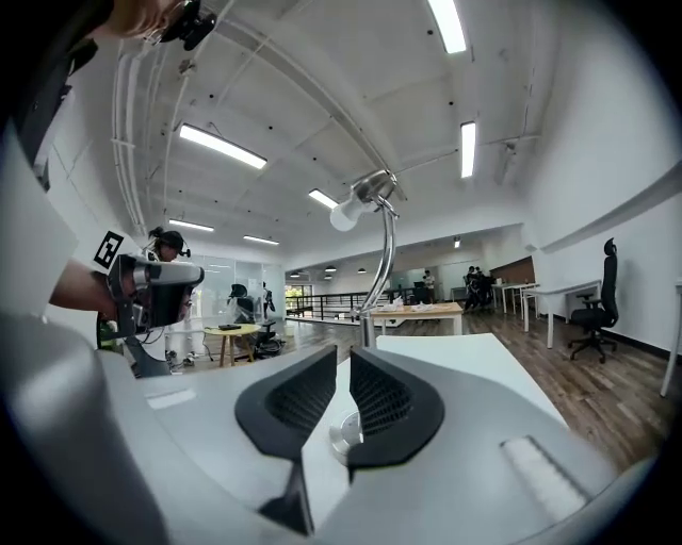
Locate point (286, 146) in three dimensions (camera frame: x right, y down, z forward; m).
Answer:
(-1.091, -2.180, 2.352)

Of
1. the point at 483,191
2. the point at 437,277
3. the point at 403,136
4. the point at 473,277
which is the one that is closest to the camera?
the point at 403,136

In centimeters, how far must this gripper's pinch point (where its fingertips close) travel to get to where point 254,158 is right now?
252.6

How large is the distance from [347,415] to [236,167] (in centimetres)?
408.4

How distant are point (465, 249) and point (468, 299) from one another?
1.622m

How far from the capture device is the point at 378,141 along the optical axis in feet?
7.320

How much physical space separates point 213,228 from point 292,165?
9.132 feet

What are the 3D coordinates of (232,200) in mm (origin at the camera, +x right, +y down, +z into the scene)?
(-3161, -1864, 3679)

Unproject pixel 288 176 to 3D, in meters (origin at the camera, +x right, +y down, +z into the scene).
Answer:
(-1.309, -2.046, 3.155)

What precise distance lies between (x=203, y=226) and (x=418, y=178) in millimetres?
5413

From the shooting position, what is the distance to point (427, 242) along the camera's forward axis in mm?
3720

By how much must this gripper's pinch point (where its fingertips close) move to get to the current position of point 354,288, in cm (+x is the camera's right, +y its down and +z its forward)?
(26.2, 68.1, 534.9)

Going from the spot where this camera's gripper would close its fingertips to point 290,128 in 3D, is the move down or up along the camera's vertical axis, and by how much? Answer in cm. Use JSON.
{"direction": "up", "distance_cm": 228.5}

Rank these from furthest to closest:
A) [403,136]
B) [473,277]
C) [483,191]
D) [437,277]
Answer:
[437,277]
[473,277]
[483,191]
[403,136]

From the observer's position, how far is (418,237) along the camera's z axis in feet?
12.413

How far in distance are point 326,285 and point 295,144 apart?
15.104ft

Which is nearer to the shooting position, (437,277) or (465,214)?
(465,214)

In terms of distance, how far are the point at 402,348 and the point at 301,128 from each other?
3.096m

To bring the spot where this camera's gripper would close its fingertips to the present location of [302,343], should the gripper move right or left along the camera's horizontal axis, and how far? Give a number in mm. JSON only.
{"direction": "left", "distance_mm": 912}

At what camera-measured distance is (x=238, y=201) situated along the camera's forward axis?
3.784 metres

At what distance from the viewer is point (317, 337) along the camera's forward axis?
3.458 metres

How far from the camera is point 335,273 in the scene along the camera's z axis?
231.16 inches

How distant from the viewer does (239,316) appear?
1.789 meters

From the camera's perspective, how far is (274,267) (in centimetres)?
617.9

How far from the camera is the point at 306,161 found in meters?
2.780

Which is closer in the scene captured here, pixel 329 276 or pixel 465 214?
pixel 465 214

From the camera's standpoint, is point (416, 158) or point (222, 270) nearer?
point (416, 158)
